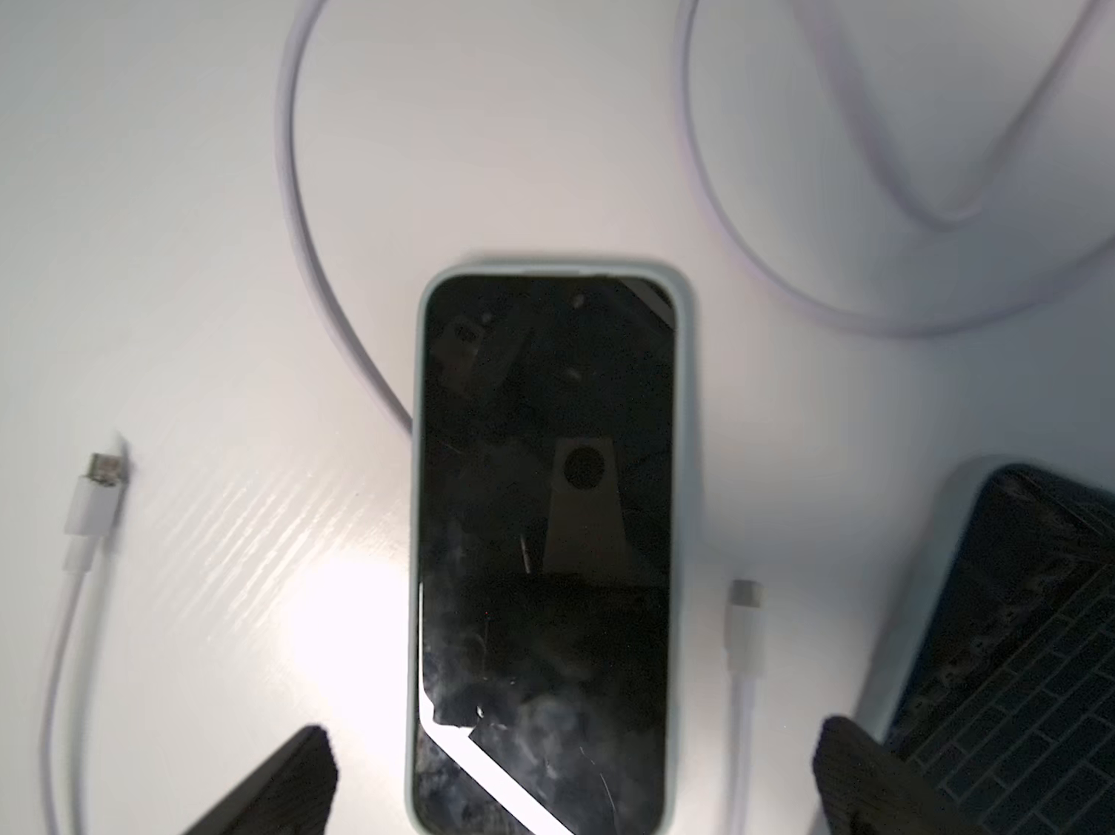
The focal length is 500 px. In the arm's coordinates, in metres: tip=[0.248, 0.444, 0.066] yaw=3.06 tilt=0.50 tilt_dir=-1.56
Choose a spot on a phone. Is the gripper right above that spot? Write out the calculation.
Phone: at (544, 557)
Spot straight below the gripper: (567, 647)
Error right in the picture ≈ -0.007 m
Error up in the picture ≈ 0.024 m
Picture right, in the arm's axes = (cos(yaw), sin(yaw)) = (cos(3.06), sin(3.06)) = (-0.997, 0.082)
Picture up, in the arm's axes = (-sin(yaw), cos(yaw)) = (-0.082, -0.997)
Move = error right × picture right + error up × picture up = -0.007 × (-0.997, 0.082) + 0.024 × (-0.082, -0.997) = (0.005, -0.025) m
New position = tip + move = (0.248, 0.444) + (0.005, -0.025) = (0.253, 0.419) m
Distance to move = √(0.005² + (-0.025)²) = 0.025 m
Lined up (within 0.02 m)? 0.025 ≥ 0.02, so no
